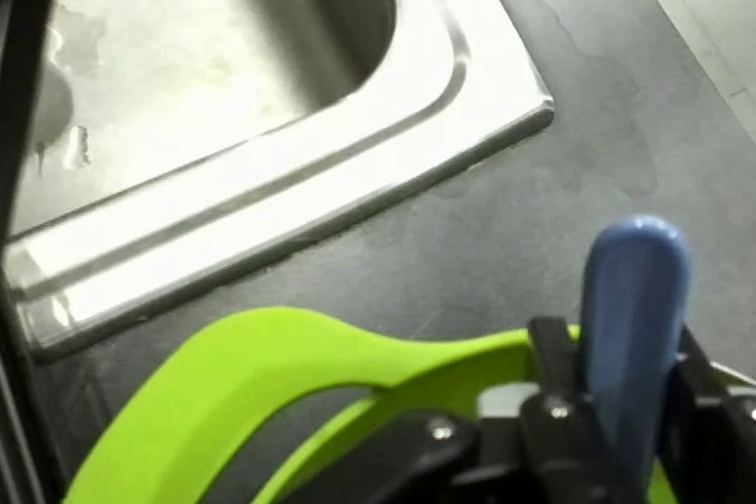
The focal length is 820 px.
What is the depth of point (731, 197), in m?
0.310
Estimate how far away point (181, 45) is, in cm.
44.7
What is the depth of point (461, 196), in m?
0.302
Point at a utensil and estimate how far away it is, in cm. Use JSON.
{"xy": [639, 282], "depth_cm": 14.2}
